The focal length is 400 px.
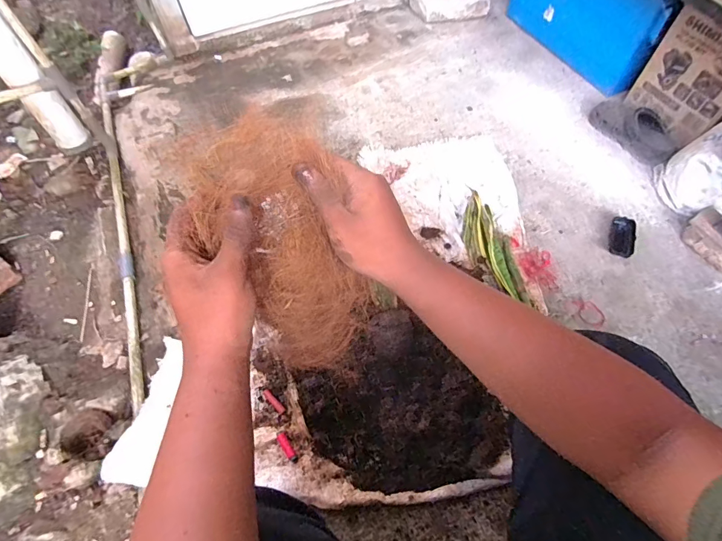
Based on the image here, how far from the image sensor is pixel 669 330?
2.666 ft

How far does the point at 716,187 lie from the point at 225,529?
1119 mm

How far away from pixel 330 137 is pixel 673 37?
2.881 feet

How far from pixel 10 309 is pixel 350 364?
80.2 centimetres

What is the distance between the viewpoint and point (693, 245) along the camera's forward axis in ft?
2.90

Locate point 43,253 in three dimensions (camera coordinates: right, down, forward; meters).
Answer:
(-0.766, -0.041, 0.958)

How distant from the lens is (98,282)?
3.001ft

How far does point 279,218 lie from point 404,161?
792mm

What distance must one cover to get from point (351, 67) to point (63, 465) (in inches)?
49.93

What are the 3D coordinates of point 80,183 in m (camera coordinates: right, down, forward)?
(-0.749, -0.231, 1.060)

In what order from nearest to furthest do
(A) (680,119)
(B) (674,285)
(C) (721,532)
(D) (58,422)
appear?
(C) (721,532) < (D) (58,422) < (B) (674,285) < (A) (680,119)

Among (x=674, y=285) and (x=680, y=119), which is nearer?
(x=674, y=285)

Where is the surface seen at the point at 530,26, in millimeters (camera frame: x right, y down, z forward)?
(564, -814, 1325)

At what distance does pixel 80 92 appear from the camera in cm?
124.8

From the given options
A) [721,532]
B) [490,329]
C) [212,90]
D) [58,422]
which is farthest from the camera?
[212,90]

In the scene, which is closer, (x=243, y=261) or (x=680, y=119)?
(x=243, y=261)

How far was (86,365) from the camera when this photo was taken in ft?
2.65

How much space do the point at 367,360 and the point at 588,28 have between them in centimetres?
116.4

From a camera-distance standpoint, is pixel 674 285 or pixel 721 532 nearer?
pixel 721 532

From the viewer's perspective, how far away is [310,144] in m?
0.34

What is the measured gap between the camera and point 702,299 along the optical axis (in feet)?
2.78

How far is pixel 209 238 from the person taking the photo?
0.32 meters

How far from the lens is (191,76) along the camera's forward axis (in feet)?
4.21
